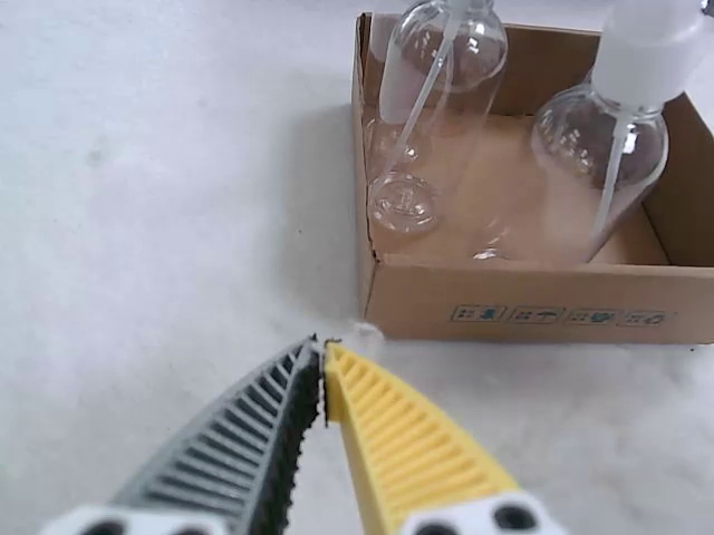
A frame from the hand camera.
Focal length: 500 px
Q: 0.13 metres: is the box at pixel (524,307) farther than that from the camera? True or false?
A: True.
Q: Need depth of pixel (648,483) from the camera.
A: 22.4 centimetres.
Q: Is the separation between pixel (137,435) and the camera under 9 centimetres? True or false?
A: False.
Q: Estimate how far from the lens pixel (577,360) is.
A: 25.6 centimetres.
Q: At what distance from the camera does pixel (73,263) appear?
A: 26.2 centimetres.
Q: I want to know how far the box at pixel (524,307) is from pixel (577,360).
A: 5.0 centimetres.
